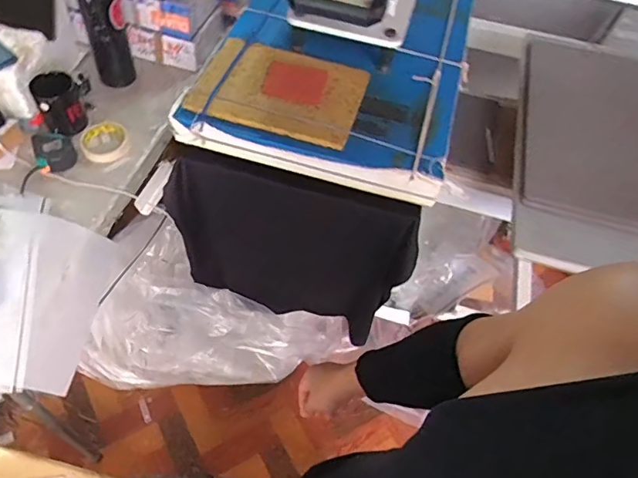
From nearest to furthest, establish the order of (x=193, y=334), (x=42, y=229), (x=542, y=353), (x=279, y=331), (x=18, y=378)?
1. (x=542, y=353)
2. (x=18, y=378)
3. (x=42, y=229)
4. (x=279, y=331)
5. (x=193, y=334)

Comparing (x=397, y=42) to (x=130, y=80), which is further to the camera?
(x=130, y=80)

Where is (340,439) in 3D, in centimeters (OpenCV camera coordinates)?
(6.3, 59.9, 146.6)

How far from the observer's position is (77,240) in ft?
2.78

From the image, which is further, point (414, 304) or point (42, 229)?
point (414, 304)

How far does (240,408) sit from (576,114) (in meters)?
1.28

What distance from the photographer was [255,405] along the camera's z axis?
153.1 centimetres

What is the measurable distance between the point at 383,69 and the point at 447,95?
121 millimetres

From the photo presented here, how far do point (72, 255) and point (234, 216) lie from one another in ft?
0.97

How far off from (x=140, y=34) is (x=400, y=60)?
635 mm

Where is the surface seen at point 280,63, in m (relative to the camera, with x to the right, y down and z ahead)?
(-0.065, -0.292, 0.814)

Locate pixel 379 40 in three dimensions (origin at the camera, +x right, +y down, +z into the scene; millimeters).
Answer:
(98, -323, 803)

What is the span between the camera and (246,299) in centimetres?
111.9

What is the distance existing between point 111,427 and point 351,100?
121.4 cm

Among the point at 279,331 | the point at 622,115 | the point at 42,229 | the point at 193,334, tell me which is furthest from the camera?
the point at 622,115

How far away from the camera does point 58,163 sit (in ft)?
3.05

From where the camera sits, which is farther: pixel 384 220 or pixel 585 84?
pixel 585 84

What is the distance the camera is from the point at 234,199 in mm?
890

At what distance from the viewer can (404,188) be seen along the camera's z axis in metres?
0.74

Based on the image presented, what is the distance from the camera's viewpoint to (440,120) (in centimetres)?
82.6

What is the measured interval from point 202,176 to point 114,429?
98.2 cm

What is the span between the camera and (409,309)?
4.675ft

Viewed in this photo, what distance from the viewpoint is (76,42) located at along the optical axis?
1.14 meters
